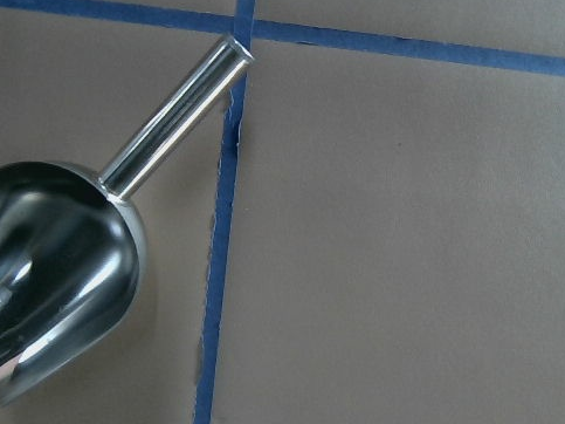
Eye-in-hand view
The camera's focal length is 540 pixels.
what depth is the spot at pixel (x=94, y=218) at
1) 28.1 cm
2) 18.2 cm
1

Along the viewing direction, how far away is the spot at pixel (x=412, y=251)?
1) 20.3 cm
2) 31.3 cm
2

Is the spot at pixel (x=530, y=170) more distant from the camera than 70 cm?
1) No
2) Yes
1

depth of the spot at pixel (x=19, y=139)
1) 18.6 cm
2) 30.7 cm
2

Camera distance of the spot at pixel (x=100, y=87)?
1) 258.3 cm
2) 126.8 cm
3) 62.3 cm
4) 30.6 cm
4

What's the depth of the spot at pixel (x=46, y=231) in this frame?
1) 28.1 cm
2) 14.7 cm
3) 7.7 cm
1

